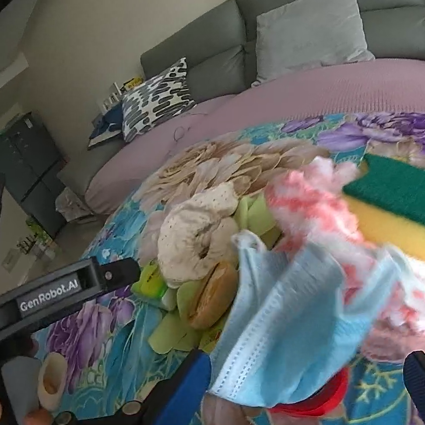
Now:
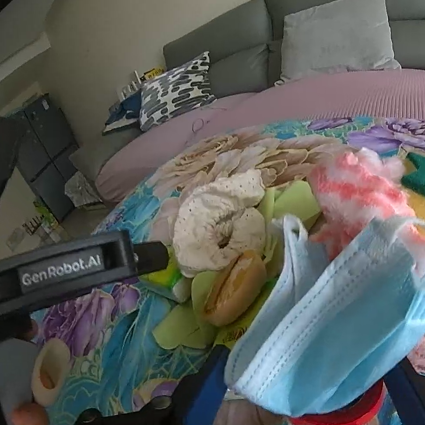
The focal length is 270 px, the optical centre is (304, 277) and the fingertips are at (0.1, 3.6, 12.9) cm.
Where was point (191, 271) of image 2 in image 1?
[175, 282]
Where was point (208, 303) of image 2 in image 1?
[190, 310]
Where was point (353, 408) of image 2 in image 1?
[318, 395]
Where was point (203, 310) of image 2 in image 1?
[187, 317]
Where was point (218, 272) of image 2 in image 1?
[199, 281]
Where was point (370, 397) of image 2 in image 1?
[332, 386]
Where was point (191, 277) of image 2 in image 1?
[175, 288]
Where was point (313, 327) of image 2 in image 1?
[270, 336]
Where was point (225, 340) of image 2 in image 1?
[206, 341]
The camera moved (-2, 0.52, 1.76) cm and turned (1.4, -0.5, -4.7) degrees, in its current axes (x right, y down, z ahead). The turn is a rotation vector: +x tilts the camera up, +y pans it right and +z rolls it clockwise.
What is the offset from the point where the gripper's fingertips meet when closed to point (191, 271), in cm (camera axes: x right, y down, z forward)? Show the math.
Same point in image 1: (175, 282)
Lens distortion: too large to triangulate
Depth: about 17.4 cm
Right of the camera: about -7.8 cm
Down from the camera: about -0.4 cm
From the fingertips = (right, down, depth) - fingertips = (-7.8, -0.4, 17.4) - (0.1, 3.6, 12.9) = (-7.9, -4.0, 4.5) cm
If I closed now, would that point be between the fingertips? no
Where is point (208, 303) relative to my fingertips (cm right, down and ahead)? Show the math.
Same point in image 1: (190, 310)
Lens distortion: too large to triangulate
Depth: about 14.5 cm
Right of the camera: about -5.4 cm
Down from the camera: about 1.4 cm
From the fingertips = (right, down, depth) - fingertips = (-5.4, 1.4, 14.5) - (0.1, 3.6, 12.9) = (-5.5, -2.2, 1.6) cm
If I closed now, would that point be between the fingertips? no
